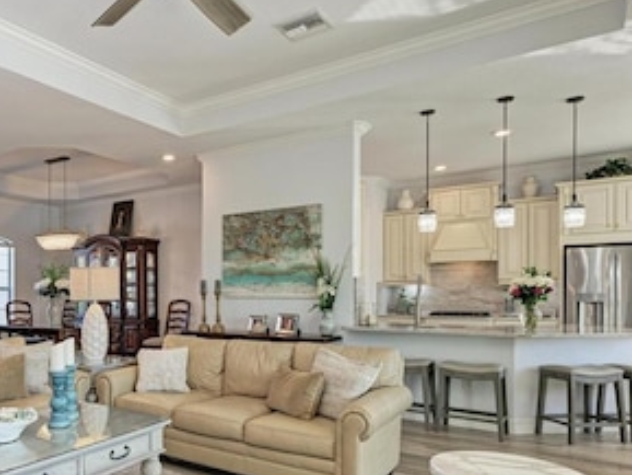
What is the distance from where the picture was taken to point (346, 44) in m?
4.46

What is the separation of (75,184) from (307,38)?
5506 millimetres

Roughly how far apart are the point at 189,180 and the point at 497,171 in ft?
13.3

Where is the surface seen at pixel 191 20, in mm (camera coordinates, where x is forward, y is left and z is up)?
(3719, 872, 1432)

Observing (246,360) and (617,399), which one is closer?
(246,360)

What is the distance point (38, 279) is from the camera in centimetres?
812

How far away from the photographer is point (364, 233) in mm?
8269

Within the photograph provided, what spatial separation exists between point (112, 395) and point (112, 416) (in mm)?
983

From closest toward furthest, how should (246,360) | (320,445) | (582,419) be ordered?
(320,445) → (246,360) → (582,419)

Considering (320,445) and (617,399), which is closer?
(320,445)

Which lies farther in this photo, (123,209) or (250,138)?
(123,209)

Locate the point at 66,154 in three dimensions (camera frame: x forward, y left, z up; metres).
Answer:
(6.62, 3.23, 1.09)

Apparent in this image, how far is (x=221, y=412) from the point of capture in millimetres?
3416

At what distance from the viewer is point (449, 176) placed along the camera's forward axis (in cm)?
836

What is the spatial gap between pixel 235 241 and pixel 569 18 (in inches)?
131

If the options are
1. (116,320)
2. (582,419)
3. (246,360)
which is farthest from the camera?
(116,320)

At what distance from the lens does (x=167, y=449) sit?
11.4 feet

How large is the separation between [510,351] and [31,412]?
412 centimetres

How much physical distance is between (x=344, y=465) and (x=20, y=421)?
1.75 m

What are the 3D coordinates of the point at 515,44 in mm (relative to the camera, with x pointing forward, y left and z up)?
(4302, -1204, 1243)

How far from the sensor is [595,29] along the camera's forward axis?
13.5ft

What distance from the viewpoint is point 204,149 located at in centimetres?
600

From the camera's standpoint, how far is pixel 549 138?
265 inches
